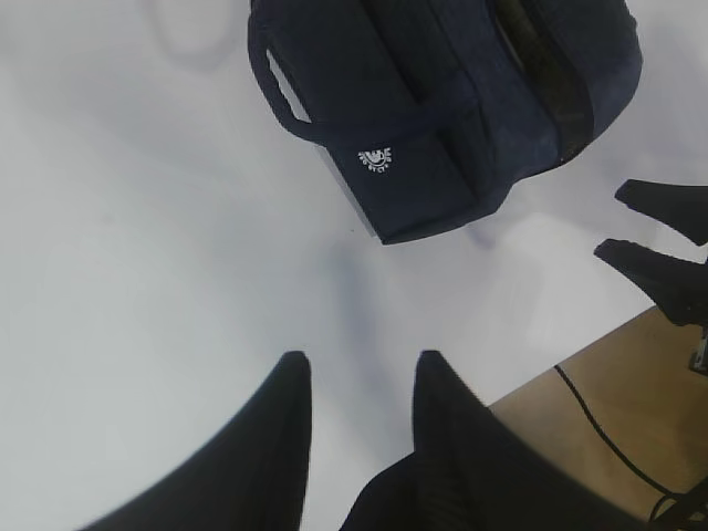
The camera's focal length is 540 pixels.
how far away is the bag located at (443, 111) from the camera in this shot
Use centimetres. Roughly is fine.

About 33 centimetres.

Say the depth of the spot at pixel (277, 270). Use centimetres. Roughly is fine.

Approximately 44 centimetres.

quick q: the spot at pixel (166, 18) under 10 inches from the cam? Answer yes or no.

no

